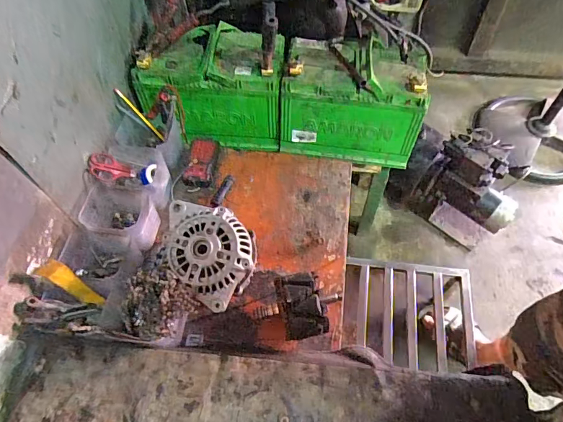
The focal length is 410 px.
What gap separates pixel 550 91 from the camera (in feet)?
5.431

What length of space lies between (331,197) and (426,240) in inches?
23.26

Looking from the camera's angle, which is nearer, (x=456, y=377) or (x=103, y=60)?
(x=456, y=377)

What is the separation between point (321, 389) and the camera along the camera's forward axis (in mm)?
576

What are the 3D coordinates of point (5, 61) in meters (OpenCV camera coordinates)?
(-0.351, -0.190, 0.541)

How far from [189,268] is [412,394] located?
14.74 inches

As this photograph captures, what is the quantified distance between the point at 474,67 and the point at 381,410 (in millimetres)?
1518

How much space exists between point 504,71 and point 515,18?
0.745ft

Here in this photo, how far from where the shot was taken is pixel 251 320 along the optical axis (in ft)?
2.321

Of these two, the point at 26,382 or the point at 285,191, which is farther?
the point at 285,191

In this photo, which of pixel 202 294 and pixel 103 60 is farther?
pixel 103 60

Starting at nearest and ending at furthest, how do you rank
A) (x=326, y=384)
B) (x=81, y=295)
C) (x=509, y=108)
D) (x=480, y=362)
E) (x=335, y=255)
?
(x=326, y=384), (x=81, y=295), (x=335, y=255), (x=480, y=362), (x=509, y=108)

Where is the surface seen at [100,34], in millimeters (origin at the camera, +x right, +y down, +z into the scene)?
(-327, -321, 761)

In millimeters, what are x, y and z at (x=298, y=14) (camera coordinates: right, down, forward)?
(43, -500, 1037)

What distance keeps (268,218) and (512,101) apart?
1281 mm

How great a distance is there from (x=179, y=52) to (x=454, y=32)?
1.121 meters

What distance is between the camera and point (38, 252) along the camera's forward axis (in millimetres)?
646

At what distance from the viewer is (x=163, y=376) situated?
593 millimetres

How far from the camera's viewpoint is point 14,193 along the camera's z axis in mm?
596

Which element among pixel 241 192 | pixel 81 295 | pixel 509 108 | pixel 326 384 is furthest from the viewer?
pixel 509 108

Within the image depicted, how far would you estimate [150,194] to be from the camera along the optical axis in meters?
0.782

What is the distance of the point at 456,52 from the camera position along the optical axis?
5.178 ft

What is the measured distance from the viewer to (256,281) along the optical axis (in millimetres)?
743
